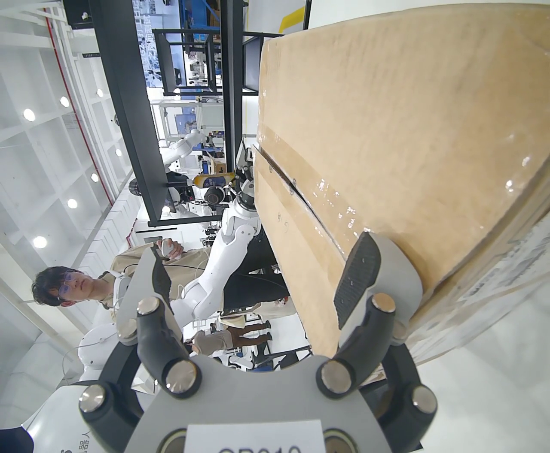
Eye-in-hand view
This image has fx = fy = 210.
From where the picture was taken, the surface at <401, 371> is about 71 millimeters away.
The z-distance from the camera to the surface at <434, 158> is 69 millimeters.
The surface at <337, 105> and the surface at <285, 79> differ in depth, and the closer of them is the surface at <337, 105>.
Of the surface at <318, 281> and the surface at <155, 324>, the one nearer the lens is the surface at <155, 324>.
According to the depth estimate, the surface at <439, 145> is 66 millimeters from the camera.
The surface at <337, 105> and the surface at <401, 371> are 130 millimeters apart.
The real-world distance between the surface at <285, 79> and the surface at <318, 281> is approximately 180 millimeters.
